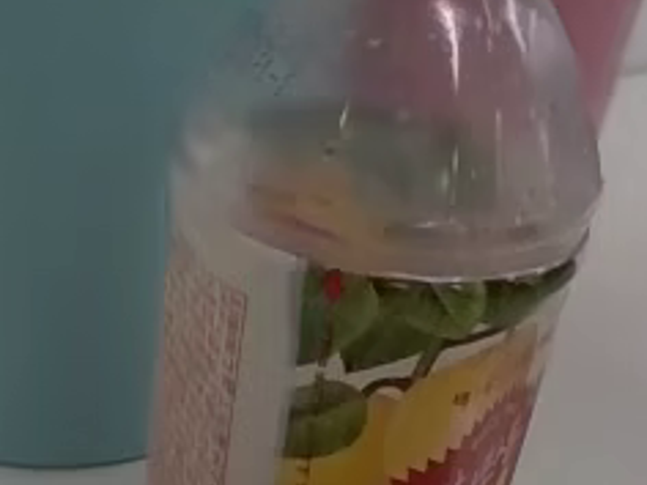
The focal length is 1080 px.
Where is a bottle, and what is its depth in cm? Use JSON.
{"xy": [379, 226], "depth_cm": 14.8}
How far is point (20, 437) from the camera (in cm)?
30.4
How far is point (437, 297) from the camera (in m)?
0.151
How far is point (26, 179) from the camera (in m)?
0.263
